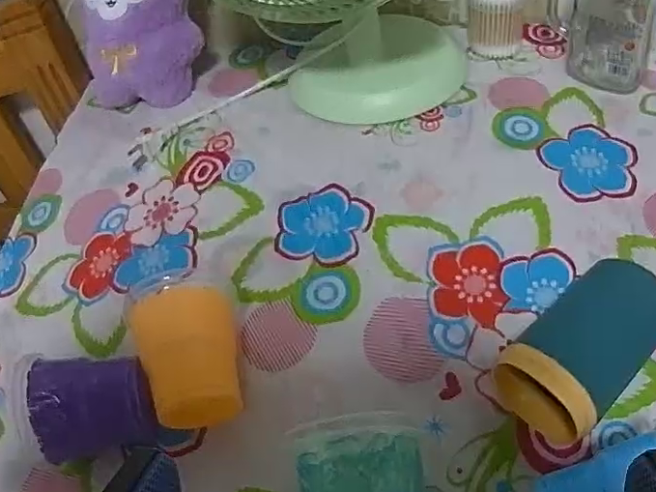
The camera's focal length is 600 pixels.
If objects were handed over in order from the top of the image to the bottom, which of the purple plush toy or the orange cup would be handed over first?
the purple plush toy
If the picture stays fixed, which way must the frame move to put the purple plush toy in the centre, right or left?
left
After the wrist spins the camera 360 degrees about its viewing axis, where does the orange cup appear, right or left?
left
